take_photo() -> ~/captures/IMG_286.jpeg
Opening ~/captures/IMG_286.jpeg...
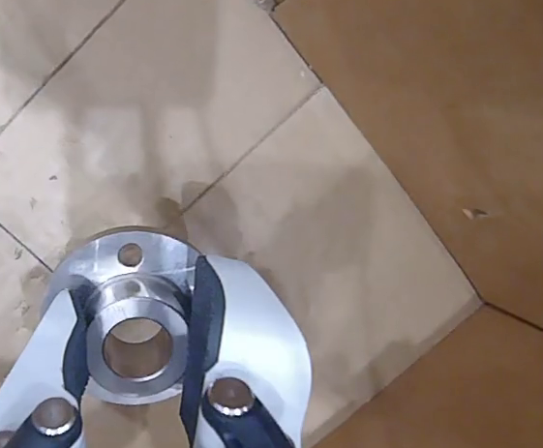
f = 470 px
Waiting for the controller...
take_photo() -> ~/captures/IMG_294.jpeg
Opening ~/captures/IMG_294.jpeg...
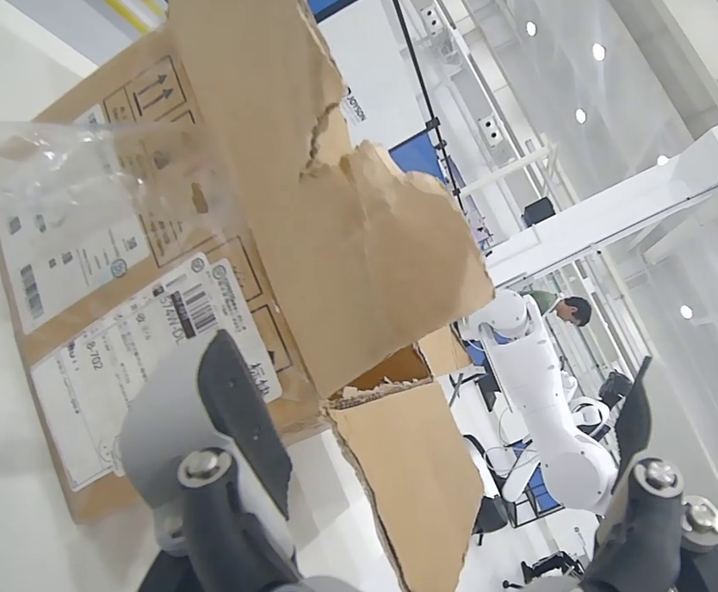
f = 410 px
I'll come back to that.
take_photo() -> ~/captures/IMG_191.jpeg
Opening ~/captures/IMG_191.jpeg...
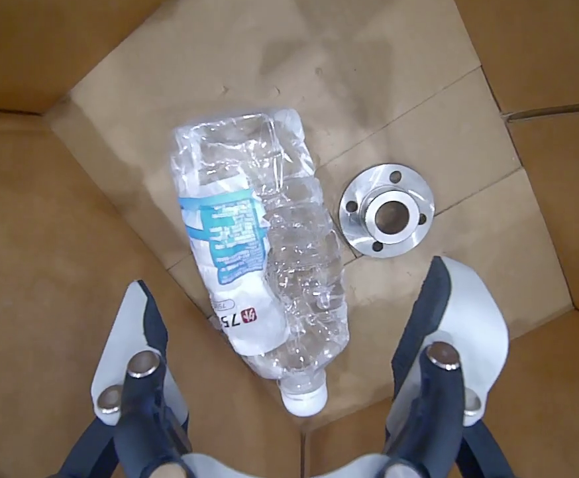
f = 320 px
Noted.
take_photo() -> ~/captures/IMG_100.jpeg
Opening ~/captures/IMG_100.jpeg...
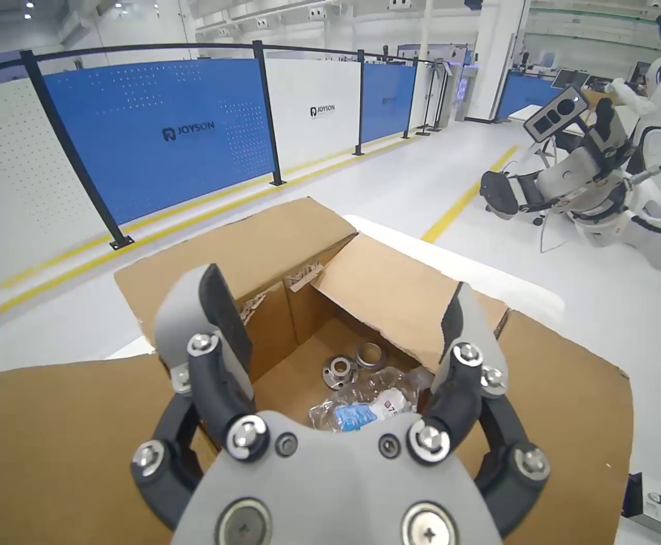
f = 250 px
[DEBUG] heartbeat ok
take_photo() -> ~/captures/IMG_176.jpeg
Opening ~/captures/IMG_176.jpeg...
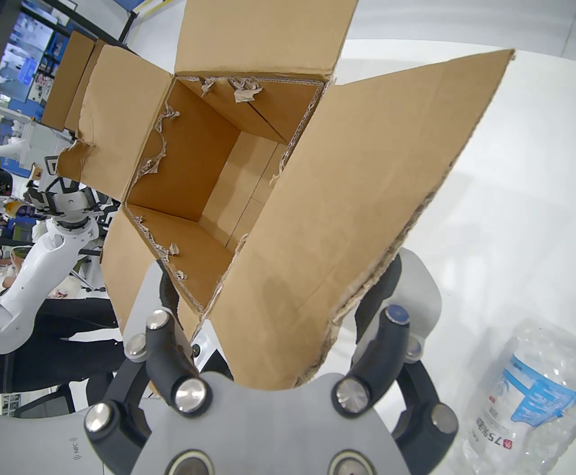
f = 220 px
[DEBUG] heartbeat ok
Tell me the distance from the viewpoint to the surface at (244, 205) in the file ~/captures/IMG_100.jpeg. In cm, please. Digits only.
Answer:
226.6
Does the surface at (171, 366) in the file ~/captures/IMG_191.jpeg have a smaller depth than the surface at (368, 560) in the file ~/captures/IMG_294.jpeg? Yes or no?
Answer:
yes
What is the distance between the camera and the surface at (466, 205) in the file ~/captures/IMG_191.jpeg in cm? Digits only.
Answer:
19.6
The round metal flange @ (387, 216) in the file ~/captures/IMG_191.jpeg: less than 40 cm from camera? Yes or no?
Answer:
yes
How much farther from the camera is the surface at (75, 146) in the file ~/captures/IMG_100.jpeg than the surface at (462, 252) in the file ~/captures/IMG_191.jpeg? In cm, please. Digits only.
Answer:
114.0
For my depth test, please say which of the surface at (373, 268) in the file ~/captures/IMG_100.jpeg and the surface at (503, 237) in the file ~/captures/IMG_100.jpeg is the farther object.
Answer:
surface at (503, 237) in the file ~/captures/IMG_100.jpeg
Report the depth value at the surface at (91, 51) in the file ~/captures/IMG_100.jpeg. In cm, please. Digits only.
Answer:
124.5
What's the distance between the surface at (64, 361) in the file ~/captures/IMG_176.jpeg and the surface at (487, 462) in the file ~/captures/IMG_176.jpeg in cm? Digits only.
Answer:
111.8
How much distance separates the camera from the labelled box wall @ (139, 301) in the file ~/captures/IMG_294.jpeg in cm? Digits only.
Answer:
23.5
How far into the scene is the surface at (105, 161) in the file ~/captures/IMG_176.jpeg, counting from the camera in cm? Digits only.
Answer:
36.1
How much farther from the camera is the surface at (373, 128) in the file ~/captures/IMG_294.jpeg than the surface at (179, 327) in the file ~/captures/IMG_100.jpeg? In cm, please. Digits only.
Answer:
312.4
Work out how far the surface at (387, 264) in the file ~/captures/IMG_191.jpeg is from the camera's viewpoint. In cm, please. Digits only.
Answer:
21.1
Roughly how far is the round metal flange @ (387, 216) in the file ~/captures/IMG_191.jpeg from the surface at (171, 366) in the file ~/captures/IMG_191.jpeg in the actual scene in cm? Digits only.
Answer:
14.8
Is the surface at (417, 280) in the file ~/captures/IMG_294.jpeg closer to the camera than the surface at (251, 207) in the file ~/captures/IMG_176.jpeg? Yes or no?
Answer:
yes
